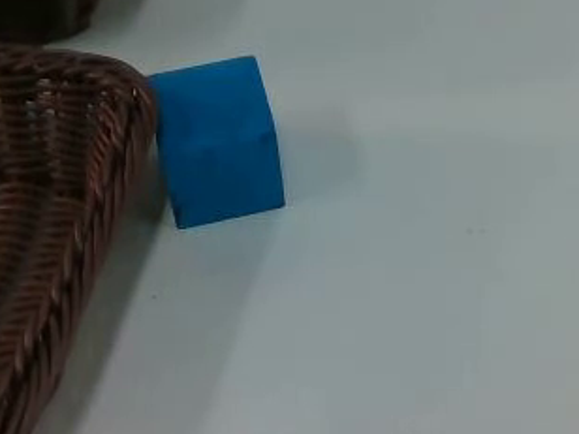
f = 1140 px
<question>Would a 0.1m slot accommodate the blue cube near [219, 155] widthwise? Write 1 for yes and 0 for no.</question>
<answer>1</answer>
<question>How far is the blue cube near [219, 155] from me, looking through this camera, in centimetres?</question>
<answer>47.2cm</answer>
